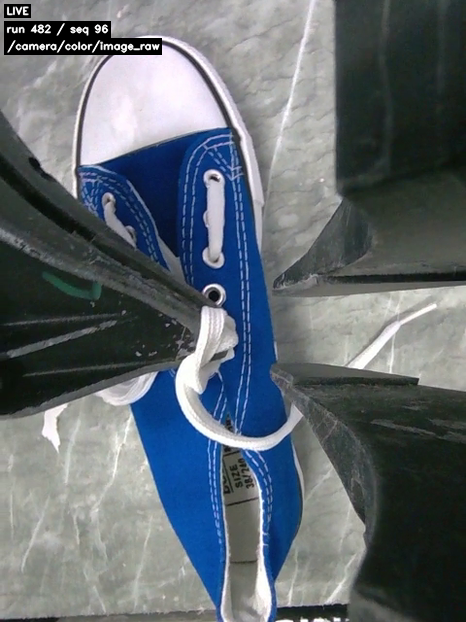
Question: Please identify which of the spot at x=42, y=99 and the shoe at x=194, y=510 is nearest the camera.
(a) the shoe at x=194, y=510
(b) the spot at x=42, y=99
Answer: (a) the shoe at x=194, y=510

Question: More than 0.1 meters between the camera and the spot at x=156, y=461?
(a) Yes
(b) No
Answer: (a) Yes

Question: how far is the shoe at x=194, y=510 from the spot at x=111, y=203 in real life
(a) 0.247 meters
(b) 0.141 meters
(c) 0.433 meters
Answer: (b) 0.141 meters

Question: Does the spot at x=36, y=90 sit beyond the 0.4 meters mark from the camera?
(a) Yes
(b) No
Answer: (b) No

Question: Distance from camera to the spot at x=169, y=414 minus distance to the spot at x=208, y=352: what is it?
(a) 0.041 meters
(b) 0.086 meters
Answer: (a) 0.041 meters

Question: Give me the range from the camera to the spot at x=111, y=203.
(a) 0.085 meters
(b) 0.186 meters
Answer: (b) 0.186 meters

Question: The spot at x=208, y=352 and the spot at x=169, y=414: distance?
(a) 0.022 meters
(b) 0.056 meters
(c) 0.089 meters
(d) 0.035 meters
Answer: (b) 0.056 meters

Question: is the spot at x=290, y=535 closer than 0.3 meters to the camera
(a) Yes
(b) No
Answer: (a) Yes

